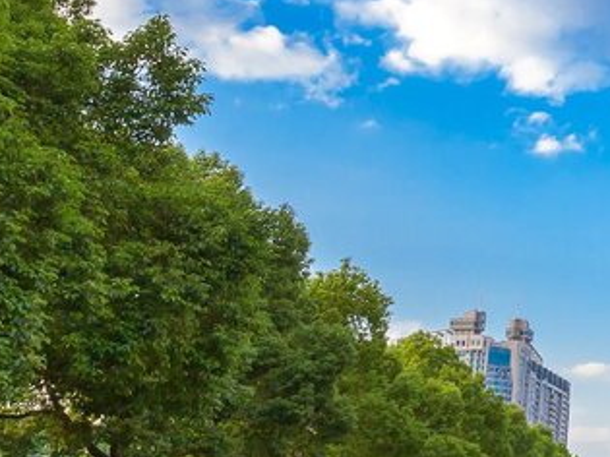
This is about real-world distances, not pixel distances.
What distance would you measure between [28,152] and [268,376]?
15.6 m

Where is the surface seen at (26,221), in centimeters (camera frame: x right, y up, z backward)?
(-307, 7, -1272)

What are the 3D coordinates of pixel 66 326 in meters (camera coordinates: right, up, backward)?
(-3.02, -1.26, -14.54)

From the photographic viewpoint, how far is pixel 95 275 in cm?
1440

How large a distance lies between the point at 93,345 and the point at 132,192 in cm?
289

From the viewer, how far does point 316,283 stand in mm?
35754

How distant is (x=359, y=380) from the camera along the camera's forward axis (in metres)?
37.1

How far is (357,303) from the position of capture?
35.9m

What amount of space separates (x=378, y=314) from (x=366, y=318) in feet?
1.42

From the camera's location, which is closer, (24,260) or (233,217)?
(24,260)

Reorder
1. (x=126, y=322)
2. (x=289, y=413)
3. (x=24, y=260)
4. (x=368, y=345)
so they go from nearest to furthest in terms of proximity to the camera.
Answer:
(x=24, y=260) → (x=126, y=322) → (x=289, y=413) → (x=368, y=345)

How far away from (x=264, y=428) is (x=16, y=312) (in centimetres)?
1657

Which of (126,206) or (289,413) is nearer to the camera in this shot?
(126,206)

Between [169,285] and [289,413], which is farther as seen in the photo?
[289,413]

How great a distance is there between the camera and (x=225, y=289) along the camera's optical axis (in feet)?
56.4

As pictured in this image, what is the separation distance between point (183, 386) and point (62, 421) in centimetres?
221

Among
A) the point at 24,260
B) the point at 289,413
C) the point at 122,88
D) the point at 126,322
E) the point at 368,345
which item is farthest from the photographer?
the point at 368,345

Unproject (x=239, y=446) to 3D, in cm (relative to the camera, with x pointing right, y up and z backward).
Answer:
(-156, -525, -2672)

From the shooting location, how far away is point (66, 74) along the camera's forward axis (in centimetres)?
1577

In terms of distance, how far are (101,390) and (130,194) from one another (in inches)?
114

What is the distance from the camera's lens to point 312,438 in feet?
95.1

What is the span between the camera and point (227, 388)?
18.8 metres

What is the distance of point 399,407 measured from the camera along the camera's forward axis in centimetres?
3814
